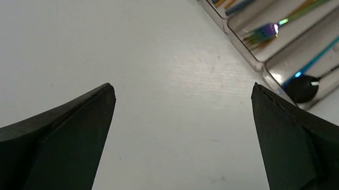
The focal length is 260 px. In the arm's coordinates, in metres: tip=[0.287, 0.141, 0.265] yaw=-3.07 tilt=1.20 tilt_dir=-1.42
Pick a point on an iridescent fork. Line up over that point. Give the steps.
Iridescent fork: at (265, 32)
Where the gripper would land: (222, 122)
Offset right in the picture ~ 0.072 m
Offset up in the picture ~ 0.137 m
Picture right, in the arm's axes = (cos(yaw), sin(yaw)) = (cos(-3.07), sin(-3.07)) = (-0.997, -0.072)
Picture up, in the arm's axes = (-sin(yaw), cos(yaw)) = (0.072, -0.997)
Move = offset right * picture right + offset up * picture up = 0.072 * (-0.997, -0.072) + 0.137 * (0.072, -0.997) = (-0.062, -0.142) m
Goal = tip + move = (0.287, 0.141) + (-0.062, -0.142) = (0.225, -0.001) m
Length of the move = sqrt((-0.062)**2 + (-0.142)**2) = 0.155 m
Lined up to begin with (within 0.02 m)? 0.155 >= 0.02, so no
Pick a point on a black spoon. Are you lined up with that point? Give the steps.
Black spoon: at (304, 89)
Where the gripper would land: (222, 122)
Offset right in the picture ~ 0.118 m
Offset up in the picture ~ 0.045 m
Picture right, in the arm's axes = (cos(yaw), sin(yaw)) = (cos(-3.07), sin(-3.07)) = (-0.997, -0.072)
Picture up, in the arm's axes = (-sin(yaw), cos(yaw)) = (0.072, -0.997)
Move = offset right * picture right + offset up * picture up = 0.118 * (-0.997, -0.072) + 0.045 * (0.072, -0.997) = (-0.114, -0.053) m
Goal = tip + move = (0.287, 0.141) + (-0.114, -0.053) = (0.173, 0.088) m
Length of the move = sqrt((-0.114)**2 + (-0.053)**2) = 0.126 m
Lined up (within 0.02 m)? 0.126 >= 0.02, so no
